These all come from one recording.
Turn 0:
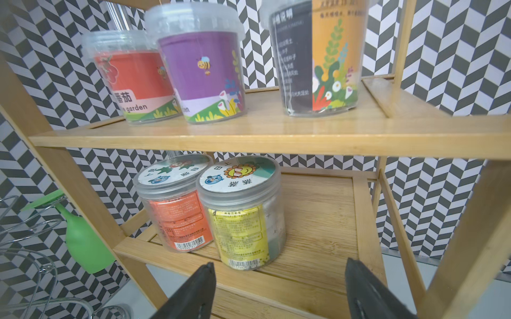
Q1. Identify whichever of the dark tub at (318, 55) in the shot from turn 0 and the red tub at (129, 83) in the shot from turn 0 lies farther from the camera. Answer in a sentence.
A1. The red tub is further away.

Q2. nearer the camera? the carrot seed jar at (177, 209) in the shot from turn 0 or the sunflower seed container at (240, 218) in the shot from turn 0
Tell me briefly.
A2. the sunflower seed container

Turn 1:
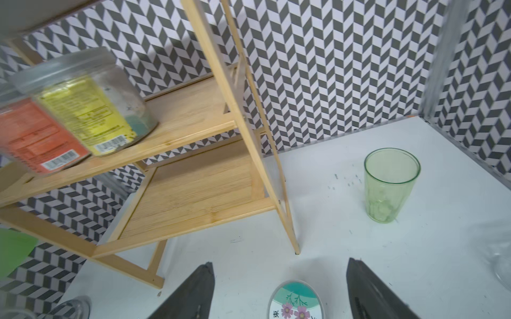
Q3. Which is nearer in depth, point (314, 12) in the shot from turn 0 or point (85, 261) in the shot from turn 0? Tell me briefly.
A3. point (314, 12) in the shot from turn 0

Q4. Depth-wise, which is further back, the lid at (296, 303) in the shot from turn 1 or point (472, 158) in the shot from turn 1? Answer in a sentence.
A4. Point (472, 158) in the shot from turn 1 sits farther back.

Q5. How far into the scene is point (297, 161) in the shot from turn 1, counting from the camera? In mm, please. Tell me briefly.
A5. Somewhere near 578 mm.

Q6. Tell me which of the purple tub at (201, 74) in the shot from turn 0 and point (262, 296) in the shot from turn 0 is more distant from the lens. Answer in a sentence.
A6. The farther one is point (262, 296) in the shot from turn 0.

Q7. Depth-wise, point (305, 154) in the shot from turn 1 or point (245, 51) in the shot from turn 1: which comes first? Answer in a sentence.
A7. Pretty sure it's point (245, 51) in the shot from turn 1.

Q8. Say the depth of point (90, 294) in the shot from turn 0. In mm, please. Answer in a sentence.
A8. That's 534 mm.

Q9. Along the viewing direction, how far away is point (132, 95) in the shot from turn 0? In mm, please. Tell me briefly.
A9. 154 mm from the camera.

